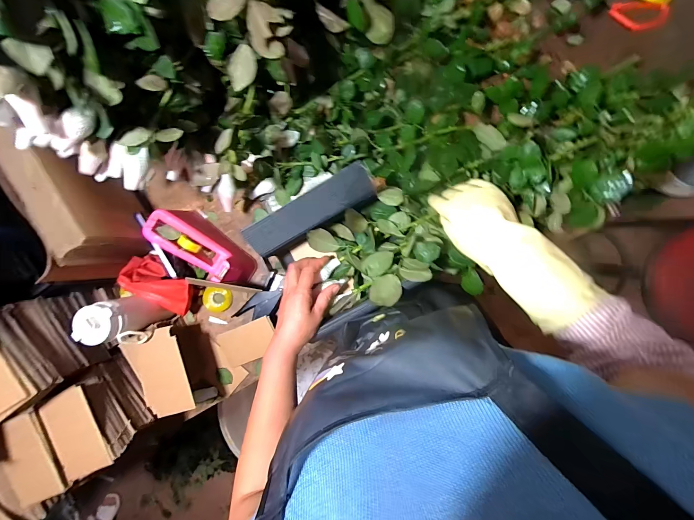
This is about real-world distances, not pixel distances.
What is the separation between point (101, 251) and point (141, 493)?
1876 millimetres

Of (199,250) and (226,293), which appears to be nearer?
(199,250)

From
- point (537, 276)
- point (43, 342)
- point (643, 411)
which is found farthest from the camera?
point (43, 342)

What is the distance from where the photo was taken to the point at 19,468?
1.643 ft

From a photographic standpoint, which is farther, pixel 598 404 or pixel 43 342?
pixel 43 342

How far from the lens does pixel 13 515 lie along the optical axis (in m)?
0.509

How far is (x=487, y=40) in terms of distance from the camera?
0.632 m

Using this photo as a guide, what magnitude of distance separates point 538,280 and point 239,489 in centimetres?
48.1

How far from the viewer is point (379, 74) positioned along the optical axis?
60.0 cm

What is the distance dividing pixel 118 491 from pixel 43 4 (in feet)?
7.945

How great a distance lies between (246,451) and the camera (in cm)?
43.4

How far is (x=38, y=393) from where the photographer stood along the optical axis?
47.8cm

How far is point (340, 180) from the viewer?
46.8 centimetres

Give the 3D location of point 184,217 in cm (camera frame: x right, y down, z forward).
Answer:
(-34.0, -8.9, 64.2)

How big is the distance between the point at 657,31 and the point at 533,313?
0.664 m

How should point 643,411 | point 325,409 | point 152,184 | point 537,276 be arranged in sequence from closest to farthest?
point 643,411
point 325,409
point 537,276
point 152,184

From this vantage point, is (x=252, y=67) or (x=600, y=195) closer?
(x=252, y=67)

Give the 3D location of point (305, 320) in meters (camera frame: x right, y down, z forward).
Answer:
(-0.064, 0.094, 0.479)

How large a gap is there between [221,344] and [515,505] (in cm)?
64.3

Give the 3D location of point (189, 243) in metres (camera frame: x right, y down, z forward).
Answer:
(-0.316, -0.033, 0.619)

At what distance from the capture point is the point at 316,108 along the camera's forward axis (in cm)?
59.8

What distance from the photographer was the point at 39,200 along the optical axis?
0.497 meters

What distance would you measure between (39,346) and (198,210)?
35.4cm
